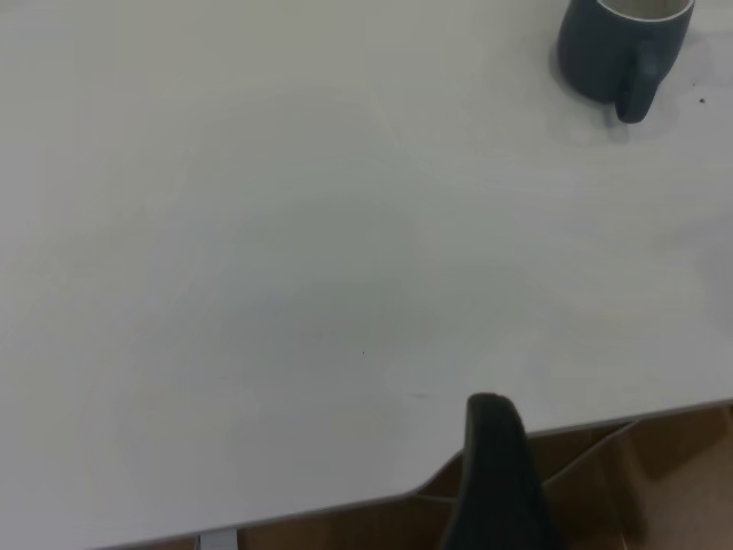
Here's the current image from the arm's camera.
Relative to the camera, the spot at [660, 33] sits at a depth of 501 millimetres.
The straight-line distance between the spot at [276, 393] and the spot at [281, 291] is 75 millimetres.
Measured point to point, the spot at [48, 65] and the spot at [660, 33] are 482 millimetres apart.
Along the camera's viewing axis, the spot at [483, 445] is 110 millimetres out.
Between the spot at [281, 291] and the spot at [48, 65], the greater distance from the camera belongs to the spot at [48, 65].
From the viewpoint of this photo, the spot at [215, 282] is 507 millimetres away.
